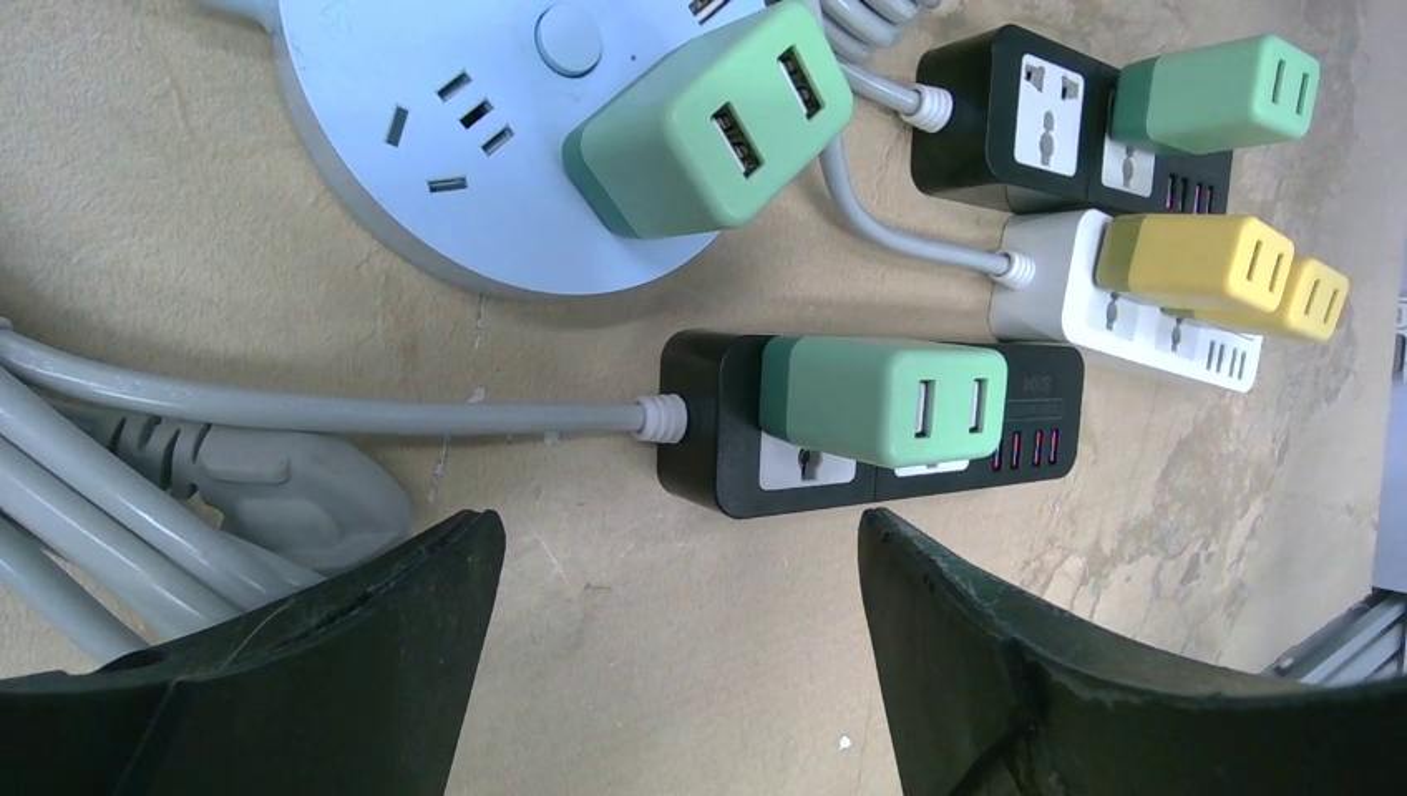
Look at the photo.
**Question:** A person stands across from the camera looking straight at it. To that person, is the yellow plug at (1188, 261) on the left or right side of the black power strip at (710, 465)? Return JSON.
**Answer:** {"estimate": "left"}

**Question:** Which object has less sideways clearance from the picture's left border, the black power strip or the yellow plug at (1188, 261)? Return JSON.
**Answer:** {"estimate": "the black power strip"}

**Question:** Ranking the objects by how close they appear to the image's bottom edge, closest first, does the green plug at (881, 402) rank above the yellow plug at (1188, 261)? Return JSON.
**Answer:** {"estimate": "yes"}

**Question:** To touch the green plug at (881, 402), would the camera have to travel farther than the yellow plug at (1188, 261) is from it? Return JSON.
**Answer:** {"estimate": "no"}

